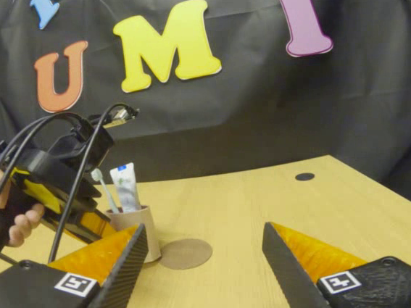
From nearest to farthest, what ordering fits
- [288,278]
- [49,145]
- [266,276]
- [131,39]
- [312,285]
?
[312,285] → [288,278] → [266,276] → [131,39] → [49,145]

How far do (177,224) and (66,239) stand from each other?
0.260 meters

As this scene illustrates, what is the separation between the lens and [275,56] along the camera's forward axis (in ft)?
2.013

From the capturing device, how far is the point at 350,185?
1.541 feet

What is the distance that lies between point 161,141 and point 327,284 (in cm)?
72.0

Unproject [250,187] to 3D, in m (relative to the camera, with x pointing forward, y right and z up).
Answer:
(0.604, 0.117, -0.102)

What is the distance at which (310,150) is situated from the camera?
70.0cm

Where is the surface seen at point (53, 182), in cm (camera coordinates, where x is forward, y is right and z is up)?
(19.4, -14.9, -3.7)

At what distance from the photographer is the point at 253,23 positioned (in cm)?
60.9

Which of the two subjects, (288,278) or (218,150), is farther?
(218,150)

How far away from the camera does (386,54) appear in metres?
0.518

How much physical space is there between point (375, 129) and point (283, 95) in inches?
13.59

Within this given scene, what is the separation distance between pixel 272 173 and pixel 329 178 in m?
0.175

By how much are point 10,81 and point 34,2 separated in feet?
1.796

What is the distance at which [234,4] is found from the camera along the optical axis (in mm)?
615

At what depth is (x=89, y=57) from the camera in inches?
29.66

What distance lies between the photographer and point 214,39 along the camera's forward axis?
66.0cm

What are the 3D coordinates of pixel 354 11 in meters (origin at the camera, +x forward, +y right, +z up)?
(0.505, 0.498, 0.505)

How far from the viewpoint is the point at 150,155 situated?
0.772m

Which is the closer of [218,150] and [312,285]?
[312,285]

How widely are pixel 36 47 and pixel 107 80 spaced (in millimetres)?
535

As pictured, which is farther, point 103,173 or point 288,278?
point 103,173

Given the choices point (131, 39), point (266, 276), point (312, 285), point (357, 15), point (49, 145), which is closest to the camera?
point (312, 285)
